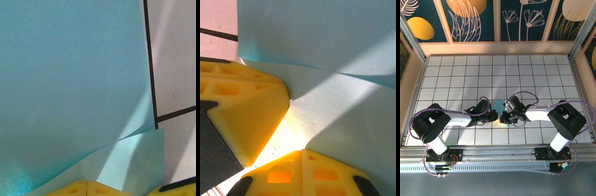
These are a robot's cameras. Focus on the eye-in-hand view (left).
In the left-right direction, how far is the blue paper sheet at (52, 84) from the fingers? 14mm left
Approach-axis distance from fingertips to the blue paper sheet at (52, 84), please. 14mm
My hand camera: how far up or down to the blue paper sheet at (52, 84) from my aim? 48mm up
